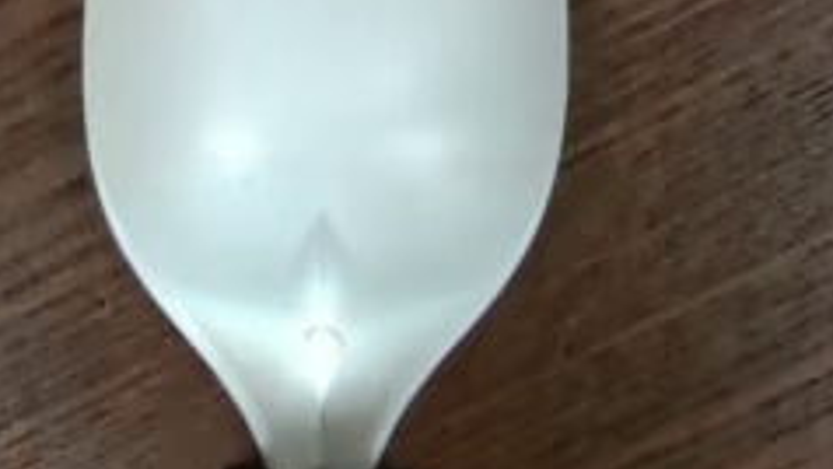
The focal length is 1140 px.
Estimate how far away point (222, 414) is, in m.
0.096
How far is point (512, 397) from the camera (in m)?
0.096
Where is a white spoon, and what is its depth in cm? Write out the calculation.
Pixel: (323, 71)
Edges: (92, 161), (554, 161)
Apparent size = 554 - 92 = 462 px
Real size ≈ 3.7 cm
Depth = focal length · real size / apparent size = 1140 · 3.7 / 462 = 9.1 cm
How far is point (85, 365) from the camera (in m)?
0.095
